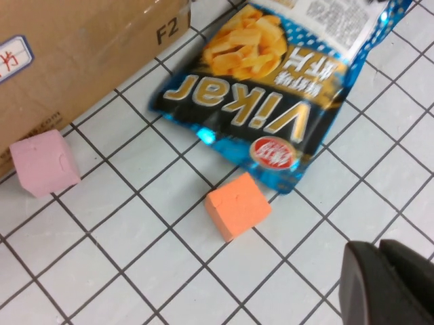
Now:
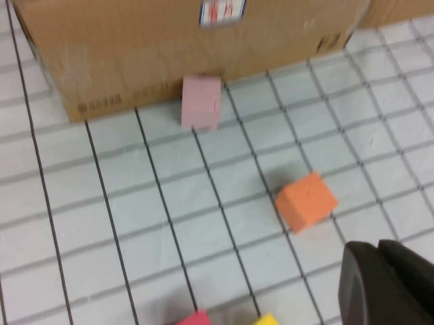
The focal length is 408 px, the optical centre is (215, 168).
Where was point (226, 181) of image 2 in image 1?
[115, 237]
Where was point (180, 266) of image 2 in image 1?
out of view
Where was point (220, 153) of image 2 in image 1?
[96, 207]
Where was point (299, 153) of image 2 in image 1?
[185, 167]
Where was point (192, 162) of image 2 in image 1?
[66, 233]
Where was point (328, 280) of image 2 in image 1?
[268, 299]
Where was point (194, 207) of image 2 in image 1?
[89, 286]
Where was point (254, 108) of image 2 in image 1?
[116, 136]
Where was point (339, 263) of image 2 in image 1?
[272, 273]
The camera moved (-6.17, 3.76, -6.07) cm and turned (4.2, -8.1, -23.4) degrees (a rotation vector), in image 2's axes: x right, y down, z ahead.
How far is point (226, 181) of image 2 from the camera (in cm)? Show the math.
Match in image 1: (115, 237)
Lens distortion: small
Corrected for the turn = (115, 237) rotated by (-4.2, 8.1, 23.4) degrees = (148, 232)
Shift in x = 148 - 226 = -78 px
Pixels from centre = 148 - 215 = -67 px
Depth = (focal length * move right - pixels from centre * move ahead) / shift = (408 * (-6.17) - (-67) * (-6.07)) / (-78) = (-2517.36 - 406.69) / (-78) = -2924.05 / (-78) = 37.5 cm
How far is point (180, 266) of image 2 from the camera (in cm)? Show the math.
Match in image 1: out of view, so can't triangulate
Depth by eye ~ 34.4 cm
